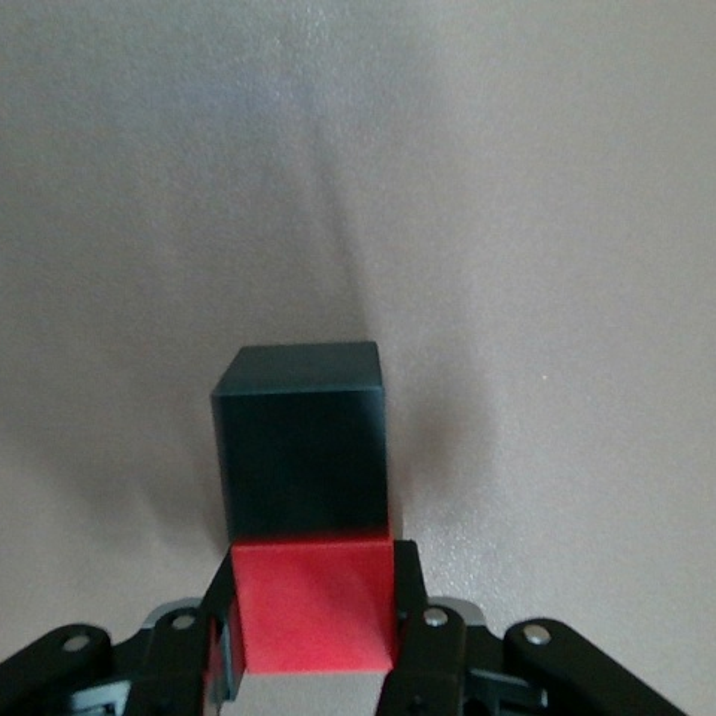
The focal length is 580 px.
> Judging by the image, how wide do you think the red cube is? In millimetres, please.
approximately 33 millimetres
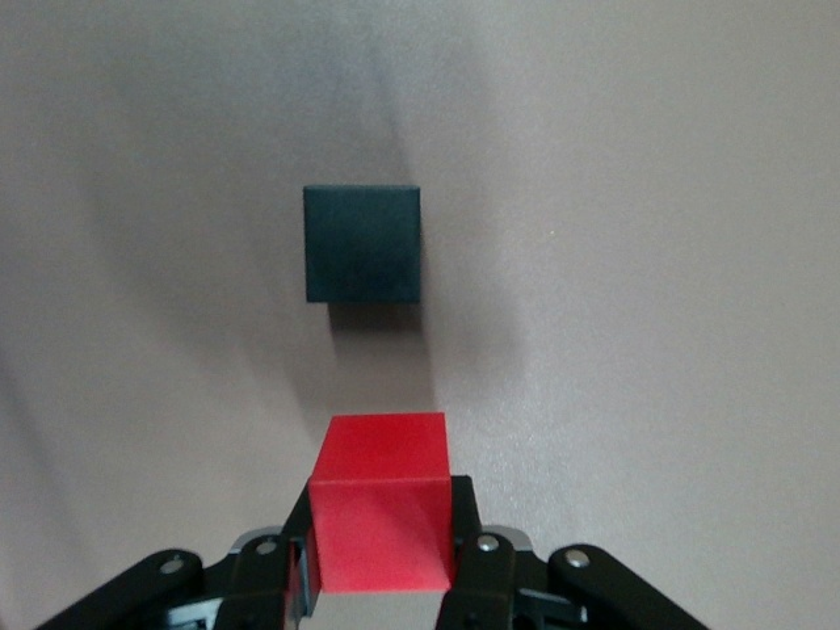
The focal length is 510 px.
> Judging by the image, how wide do you think the matte black cube seen at column 364, row 244 is? In millimetres, please.
approximately 34 millimetres
